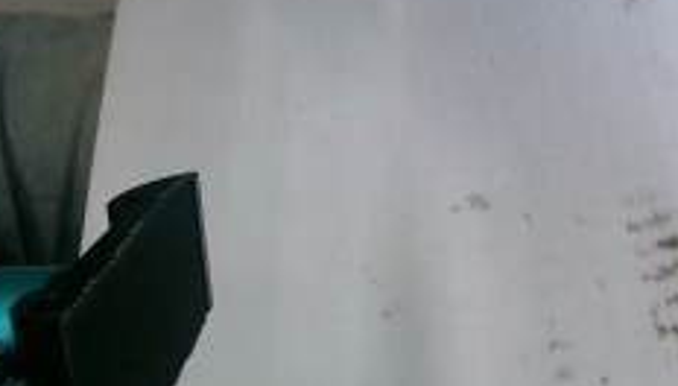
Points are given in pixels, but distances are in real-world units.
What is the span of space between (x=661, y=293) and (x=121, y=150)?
0.762 ft

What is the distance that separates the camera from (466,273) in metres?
0.25

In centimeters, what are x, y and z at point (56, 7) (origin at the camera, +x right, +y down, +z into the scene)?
(-49.7, -33.0, 115.0)

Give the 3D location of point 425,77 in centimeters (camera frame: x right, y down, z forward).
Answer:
(4.1, -5.4, 29.2)

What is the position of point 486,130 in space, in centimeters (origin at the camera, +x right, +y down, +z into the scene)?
(6.6, -2.8, 27.8)

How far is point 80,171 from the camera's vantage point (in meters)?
0.41

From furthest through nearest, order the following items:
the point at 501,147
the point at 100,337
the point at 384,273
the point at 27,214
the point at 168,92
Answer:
the point at 27,214, the point at 168,92, the point at 501,147, the point at 384,273, the point at 100,337

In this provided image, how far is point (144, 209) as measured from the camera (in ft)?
0.29

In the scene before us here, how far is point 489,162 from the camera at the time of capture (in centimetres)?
27.1

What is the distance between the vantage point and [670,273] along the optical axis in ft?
0.81

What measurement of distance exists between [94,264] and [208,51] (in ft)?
0.80

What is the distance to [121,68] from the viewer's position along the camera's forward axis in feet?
0.99

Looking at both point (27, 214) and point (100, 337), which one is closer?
point (100, 337)

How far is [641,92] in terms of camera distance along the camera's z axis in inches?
11.15

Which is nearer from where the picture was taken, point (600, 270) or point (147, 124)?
point (600, 270)

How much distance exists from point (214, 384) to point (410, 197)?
0.344ft

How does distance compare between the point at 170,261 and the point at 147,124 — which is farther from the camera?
the point at 147,124

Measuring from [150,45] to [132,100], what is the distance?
0.03 metres

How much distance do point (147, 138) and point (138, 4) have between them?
7.9 centimetres

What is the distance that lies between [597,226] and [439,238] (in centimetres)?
6.6

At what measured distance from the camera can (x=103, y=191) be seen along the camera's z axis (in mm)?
275

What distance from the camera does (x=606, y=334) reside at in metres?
0.24

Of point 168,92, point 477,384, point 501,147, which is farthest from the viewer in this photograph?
point 168,92
